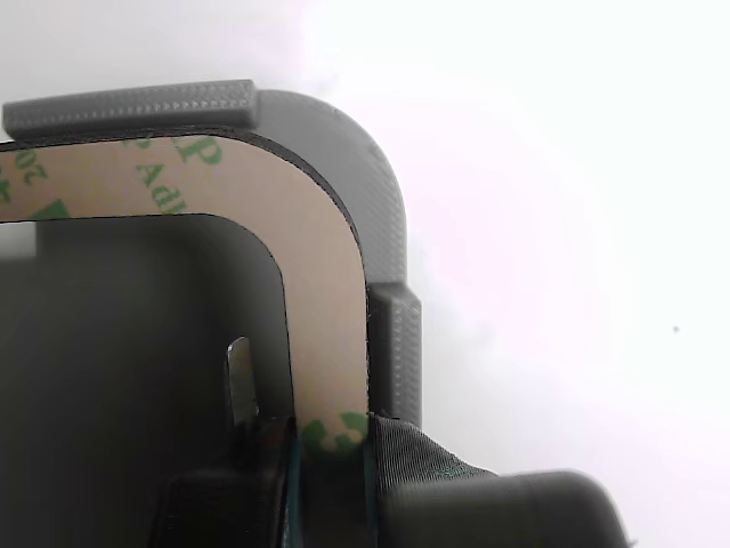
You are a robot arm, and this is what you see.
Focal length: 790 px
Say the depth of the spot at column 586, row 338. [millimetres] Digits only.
238
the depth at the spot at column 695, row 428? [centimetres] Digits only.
24.8
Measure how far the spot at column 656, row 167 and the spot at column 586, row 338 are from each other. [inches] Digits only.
2.3
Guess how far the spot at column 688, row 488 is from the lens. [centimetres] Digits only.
25.2
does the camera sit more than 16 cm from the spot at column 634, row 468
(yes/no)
Yes
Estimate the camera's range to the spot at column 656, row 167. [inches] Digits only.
9.1
